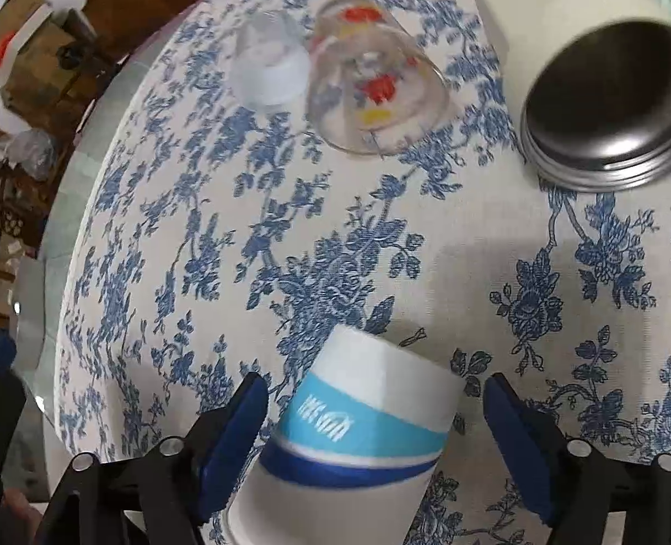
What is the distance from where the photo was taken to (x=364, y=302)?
15.5cm

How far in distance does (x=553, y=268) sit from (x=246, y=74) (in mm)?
234

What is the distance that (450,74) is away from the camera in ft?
0.558

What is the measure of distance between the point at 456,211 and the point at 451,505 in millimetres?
130

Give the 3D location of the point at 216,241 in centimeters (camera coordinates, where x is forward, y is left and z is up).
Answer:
(21.5, 7.9, 2.1)

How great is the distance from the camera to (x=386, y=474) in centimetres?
8.3

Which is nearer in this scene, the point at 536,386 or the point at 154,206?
the point at 536,386

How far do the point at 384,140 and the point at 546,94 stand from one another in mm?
89

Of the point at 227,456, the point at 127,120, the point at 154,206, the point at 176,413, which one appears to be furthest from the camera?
the point at 127,120

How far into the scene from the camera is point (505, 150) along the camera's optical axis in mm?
143

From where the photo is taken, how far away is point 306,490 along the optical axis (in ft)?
0.271

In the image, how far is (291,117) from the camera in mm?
218

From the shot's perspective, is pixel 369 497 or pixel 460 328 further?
pixel 460 328

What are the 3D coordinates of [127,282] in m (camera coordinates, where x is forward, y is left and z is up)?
(0.264, 0.188, -0.007)

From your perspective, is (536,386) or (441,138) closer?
(536,386)

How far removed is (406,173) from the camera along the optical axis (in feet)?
0.538

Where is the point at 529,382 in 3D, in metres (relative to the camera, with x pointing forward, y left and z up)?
(0.112, -0.075, -0.043)

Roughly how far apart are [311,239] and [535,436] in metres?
0.140

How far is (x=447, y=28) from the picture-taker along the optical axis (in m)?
0.183

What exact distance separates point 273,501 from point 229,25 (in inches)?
19.78

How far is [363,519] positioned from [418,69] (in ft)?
0.706

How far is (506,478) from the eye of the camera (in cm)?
10.5

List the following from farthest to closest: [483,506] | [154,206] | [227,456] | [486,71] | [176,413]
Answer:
1. [154,206]
2. [176,413]
3. [486,71]
4. [483,506]
5. [227,456]
